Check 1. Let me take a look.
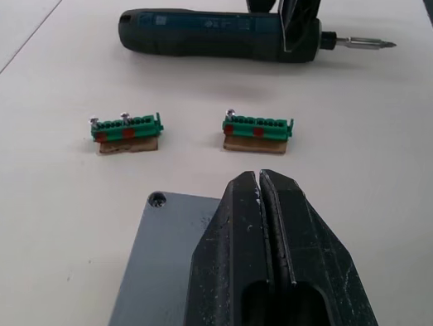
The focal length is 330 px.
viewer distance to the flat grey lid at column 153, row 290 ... 0.120 meters.
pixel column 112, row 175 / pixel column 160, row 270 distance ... 0.110 meters.
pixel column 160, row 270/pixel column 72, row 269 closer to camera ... Pixel column 160, row 270.
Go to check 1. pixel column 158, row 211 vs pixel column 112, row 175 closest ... Pixel column 158, row 211.
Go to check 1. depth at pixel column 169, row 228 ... 0.134 meters.
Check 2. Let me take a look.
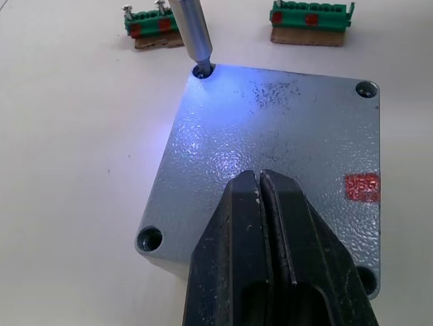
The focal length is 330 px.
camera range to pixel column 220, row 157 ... 0.109 meters.
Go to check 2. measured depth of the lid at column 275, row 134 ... 0.111 meters.
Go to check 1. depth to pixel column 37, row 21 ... 0.340 meters.
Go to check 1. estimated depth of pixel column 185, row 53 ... 0.283 meters.
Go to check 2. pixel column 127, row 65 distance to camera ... 0.203 meters.
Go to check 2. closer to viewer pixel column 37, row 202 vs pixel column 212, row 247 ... Pixel column 212, row 247.
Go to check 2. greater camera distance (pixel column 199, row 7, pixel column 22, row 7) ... Pixel column 22, row 7.
